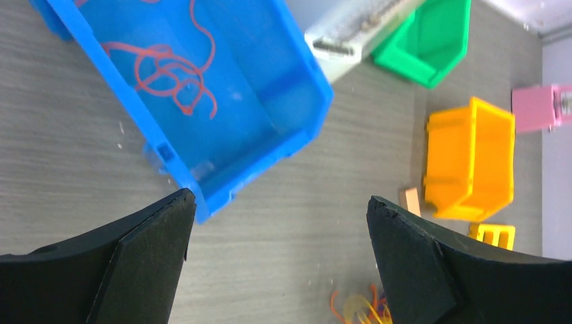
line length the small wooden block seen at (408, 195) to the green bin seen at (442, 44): 23.6 centimetres
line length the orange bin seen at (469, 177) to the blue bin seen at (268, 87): 31.0 centimetres
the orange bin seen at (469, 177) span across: 13.3 centimetres
